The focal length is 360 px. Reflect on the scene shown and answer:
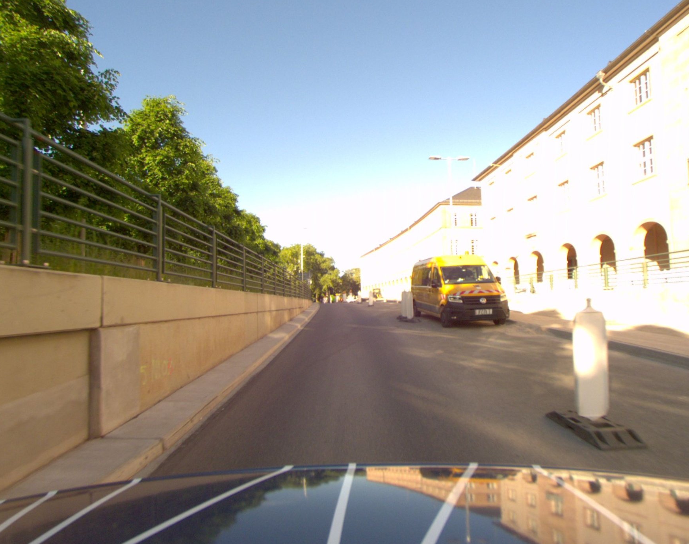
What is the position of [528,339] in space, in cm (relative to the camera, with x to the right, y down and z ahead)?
(483, 177, 920)

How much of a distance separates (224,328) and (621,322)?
14281 mm

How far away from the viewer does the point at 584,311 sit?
15546 millimetres

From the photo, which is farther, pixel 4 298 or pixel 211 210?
pixel 211 210

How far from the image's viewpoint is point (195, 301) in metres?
5.66

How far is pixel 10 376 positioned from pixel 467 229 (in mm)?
52471

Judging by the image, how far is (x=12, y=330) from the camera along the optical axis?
8.59ft

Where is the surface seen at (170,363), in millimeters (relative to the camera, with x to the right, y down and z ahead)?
(-2303, 1220, 4807)

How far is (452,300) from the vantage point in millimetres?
11151

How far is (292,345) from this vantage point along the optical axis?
32.5ft

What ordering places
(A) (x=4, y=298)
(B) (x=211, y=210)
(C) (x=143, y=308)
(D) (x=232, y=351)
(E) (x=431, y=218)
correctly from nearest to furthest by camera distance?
(A) (x=4, y=298) → (C) (x=143, y=308) → (D) (x=232, y=351) → (B) (x=211, y=210) → (E) (x=431, y=218)

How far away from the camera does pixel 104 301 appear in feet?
11.8

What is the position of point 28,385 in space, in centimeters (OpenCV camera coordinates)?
(-246, 89, 284)

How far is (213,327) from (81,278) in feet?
7.90

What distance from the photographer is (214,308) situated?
6426 mm

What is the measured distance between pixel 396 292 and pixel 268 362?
71147mm

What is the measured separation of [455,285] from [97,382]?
10.2 meters

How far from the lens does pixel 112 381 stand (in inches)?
143

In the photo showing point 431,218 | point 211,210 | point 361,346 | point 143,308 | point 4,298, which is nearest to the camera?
point 4,298

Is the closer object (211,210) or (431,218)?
(211,210)

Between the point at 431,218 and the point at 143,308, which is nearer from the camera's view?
the point at 143,308

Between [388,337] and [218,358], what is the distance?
18.2ft

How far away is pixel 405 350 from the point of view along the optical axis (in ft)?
27.8
